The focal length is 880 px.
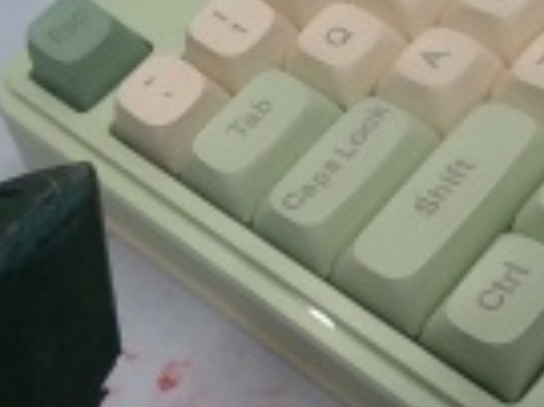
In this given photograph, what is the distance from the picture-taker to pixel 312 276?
143 mm

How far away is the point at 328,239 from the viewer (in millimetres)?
142

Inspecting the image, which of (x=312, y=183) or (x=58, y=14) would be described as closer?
(x=312, y=183)

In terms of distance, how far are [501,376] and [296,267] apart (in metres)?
0.04

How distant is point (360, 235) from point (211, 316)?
5.0 cm

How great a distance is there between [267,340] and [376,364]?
0.116ft

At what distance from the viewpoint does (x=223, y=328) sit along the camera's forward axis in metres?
0.17

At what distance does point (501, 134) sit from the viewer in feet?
0.46

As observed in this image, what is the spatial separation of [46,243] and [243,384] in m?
0.08

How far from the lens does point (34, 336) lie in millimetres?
90

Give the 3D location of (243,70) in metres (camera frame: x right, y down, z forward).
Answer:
(-0.005, -0.024, 0.167)

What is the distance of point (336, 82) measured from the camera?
0.524 ft

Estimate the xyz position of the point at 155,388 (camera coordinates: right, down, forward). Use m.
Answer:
(-0.022, 0.036, 0.171)

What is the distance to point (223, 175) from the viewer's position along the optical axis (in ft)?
0.50

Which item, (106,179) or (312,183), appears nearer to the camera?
(312,183)

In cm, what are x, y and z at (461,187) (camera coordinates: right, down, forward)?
(3.0, -0.3, 13.7)

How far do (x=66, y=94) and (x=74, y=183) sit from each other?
8.0cm

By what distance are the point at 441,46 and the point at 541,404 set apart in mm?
67

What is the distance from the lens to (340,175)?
146mm

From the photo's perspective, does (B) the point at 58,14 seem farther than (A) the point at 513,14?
Yes

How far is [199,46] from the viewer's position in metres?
0.17
